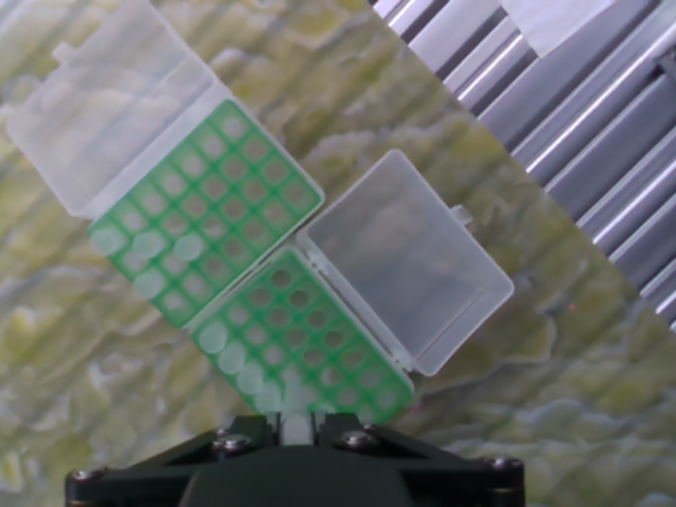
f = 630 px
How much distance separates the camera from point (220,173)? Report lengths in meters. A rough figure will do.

0.38 m

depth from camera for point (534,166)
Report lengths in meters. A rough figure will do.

0.52 m

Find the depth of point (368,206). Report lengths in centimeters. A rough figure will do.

51 cm

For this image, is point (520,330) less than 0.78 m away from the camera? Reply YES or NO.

YES

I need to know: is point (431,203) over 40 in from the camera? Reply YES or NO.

NO

